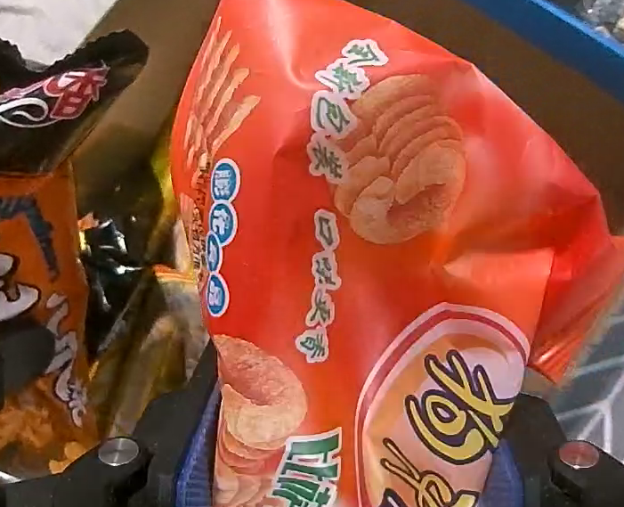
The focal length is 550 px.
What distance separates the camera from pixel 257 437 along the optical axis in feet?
0.30

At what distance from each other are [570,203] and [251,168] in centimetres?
5.2

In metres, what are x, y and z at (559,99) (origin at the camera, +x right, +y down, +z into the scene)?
(0.099, -0.061, 0.200)

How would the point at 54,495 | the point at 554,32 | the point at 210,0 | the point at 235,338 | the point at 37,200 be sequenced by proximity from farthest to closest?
the point at 210,0, the point at 554,32, the point at 37,200, the point at 235,338, the point at 54,495

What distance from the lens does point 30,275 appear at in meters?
0.13

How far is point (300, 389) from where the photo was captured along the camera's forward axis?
0.298 ft

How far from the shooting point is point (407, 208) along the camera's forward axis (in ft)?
0.27

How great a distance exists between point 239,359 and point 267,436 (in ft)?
0.05

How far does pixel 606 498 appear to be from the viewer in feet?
0.21

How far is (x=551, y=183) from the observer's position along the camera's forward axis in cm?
8.3

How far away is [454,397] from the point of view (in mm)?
86

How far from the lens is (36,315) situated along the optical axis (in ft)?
0.45

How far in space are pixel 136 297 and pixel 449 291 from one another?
189 mm

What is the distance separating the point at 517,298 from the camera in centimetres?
8.4

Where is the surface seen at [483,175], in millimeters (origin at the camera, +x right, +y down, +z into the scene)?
(26, -12, 81)

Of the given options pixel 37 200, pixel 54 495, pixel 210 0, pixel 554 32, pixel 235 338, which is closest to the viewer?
pixel 54 495

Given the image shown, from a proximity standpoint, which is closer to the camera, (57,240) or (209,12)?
(57,240)

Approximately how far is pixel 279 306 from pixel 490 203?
3.7cm

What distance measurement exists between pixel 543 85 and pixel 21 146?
188 mm

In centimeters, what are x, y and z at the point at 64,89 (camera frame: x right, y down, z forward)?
(-5.4, -3.5, 10.8)

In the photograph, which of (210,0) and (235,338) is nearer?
(235,338)

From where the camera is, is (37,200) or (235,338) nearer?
(235,338)

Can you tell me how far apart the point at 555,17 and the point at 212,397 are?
0.503 ft
